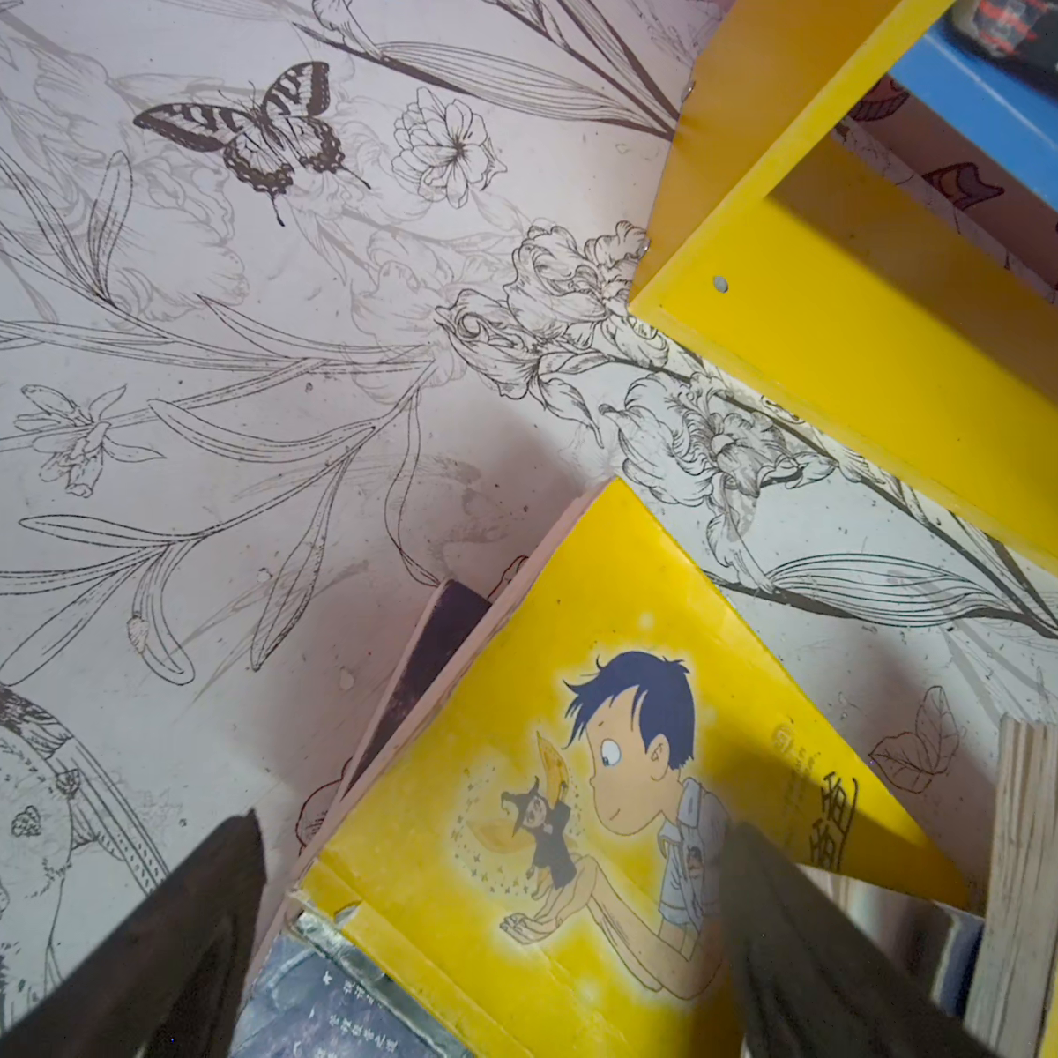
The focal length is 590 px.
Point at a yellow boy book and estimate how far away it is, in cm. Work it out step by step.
Position in the image: (500, 733)
Edge pixels: (422, 1007), (794, 684)
Size in pixels = √((794 − 422)² + (1007 − 684)²) = 493 px
True size ≈ 14.9 cm
Depth = focal length × true size ÷ size in pixels = 590 × 14.9 ÷ 493 = 17.8 cm
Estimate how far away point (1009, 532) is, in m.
0.35
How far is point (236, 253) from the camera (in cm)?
23.8
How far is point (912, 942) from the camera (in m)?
0.18
